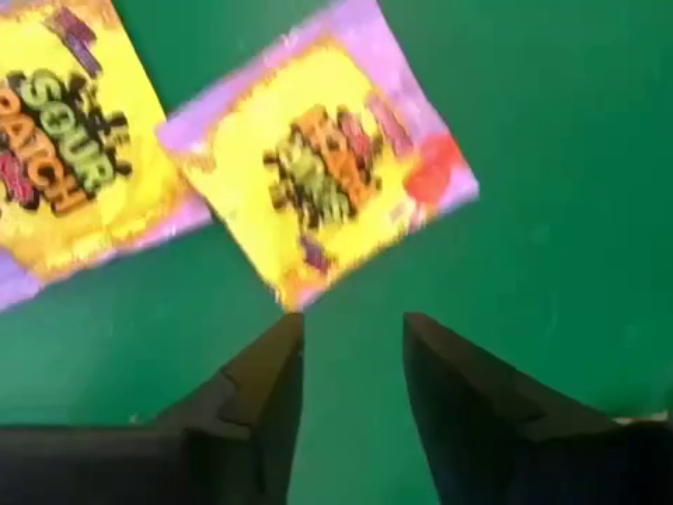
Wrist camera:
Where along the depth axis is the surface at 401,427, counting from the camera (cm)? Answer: 21.0 cm from the camera.
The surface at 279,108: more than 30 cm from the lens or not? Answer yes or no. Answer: No.
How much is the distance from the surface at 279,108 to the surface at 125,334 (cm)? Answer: ~9.7 cm
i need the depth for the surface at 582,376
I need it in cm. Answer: About 23.4 cm.
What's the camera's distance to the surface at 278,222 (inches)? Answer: Somewhere near 5.9 in.
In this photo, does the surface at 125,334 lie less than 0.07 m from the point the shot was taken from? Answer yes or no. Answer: No.
